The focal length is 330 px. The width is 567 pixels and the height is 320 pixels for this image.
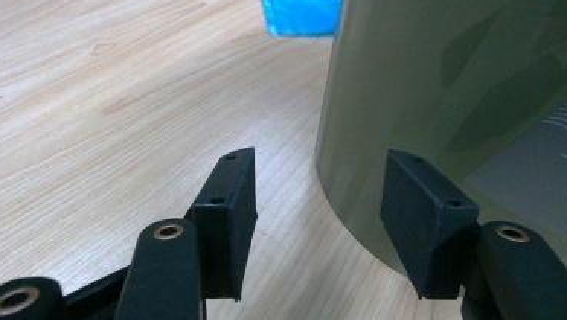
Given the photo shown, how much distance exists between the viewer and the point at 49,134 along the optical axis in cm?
19.4

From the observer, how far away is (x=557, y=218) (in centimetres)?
9.5

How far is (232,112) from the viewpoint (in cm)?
22.4

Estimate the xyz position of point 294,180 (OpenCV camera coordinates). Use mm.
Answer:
(7, 12, 195)

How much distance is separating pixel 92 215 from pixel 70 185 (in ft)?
0.077

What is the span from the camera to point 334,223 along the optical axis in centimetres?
18.1

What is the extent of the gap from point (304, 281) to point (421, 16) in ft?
0.405

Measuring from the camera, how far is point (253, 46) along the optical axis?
10.72 inches

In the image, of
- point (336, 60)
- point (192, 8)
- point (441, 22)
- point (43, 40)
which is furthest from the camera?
point (192, 8)

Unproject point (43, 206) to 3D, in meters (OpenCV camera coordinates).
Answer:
(-0.121, 0.023, 0.167)

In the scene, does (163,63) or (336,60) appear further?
(163,63)

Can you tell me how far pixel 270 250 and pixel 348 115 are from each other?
7.9 cm

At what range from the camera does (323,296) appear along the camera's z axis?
6.13 inches

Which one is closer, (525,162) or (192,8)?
(525,162)

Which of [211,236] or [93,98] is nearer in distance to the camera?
[211,236]

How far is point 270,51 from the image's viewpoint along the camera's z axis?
0.271m

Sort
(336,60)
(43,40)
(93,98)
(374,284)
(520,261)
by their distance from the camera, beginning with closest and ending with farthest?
(520,261)
(336,60)
(374,284)
(93,98)
(43,40)

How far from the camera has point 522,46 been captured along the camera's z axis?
7.5cm

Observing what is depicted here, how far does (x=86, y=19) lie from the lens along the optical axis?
0.877 feet

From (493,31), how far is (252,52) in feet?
0.691

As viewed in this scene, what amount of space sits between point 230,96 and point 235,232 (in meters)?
0.169

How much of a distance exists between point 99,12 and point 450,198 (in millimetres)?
304

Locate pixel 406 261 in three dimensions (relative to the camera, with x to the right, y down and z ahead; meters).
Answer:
(0.033, 0.027, 0.087)
